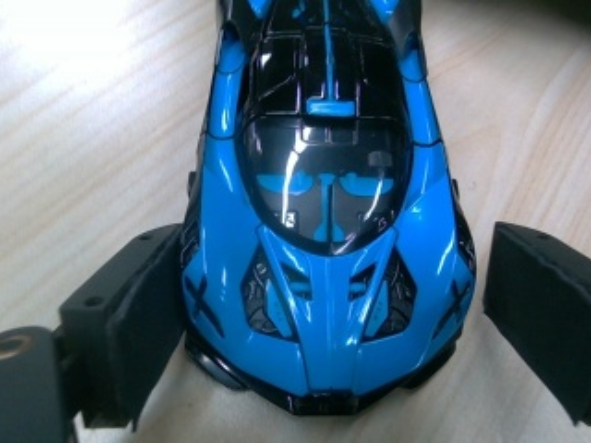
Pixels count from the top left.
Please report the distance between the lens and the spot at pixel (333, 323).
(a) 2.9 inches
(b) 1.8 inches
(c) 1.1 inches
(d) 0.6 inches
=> a
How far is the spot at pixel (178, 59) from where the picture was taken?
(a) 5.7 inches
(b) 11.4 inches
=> a
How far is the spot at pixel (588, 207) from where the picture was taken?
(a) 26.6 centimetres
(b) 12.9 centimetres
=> b
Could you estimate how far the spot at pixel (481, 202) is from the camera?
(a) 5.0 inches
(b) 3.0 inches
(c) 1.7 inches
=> a
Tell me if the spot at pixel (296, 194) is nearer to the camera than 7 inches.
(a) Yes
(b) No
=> a
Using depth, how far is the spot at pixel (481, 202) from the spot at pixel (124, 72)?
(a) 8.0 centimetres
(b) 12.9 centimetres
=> b
